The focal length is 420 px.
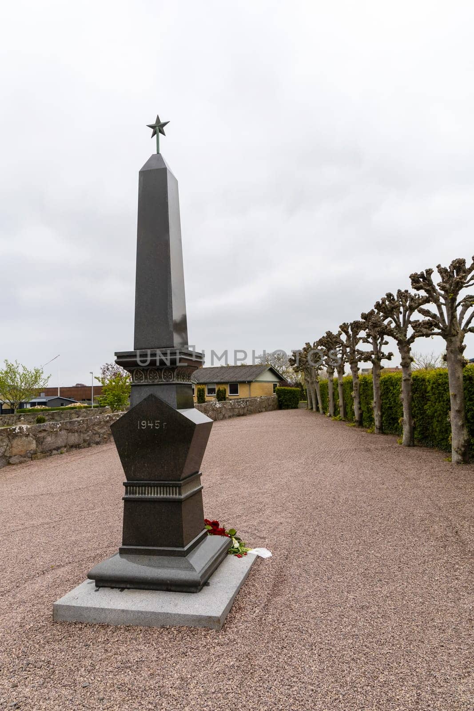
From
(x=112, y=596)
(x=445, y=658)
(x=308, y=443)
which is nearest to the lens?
(x=445, y=658)

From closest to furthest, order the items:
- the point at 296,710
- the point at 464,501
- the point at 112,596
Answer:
the point at 296,710
the point at 112,596
the point at 464,501

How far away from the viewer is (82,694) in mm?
2074

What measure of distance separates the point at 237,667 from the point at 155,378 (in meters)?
1.95

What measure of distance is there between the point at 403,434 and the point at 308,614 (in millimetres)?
7844

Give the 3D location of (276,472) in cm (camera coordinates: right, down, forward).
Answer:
(72, 215, 771)

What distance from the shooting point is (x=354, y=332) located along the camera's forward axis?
16.3 meters

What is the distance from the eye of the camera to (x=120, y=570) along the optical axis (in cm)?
302

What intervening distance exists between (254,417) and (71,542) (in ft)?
64.1

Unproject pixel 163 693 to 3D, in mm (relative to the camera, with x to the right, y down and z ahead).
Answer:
(-360, 1650, 2051)

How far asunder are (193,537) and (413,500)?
11.1ft

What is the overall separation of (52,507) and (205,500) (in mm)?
2179

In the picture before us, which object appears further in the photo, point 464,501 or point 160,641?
point 464,501

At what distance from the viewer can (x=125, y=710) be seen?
195 centimetres

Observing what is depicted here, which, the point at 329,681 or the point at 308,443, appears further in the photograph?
the point at 308,443

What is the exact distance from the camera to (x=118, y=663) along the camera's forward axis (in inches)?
90.5

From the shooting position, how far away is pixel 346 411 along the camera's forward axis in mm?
19031

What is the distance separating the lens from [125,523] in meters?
3.24

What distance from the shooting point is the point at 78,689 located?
2.11m

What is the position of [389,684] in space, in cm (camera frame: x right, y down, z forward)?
(75, 162, 207)

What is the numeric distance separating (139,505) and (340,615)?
1.59 m

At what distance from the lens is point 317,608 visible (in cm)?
279
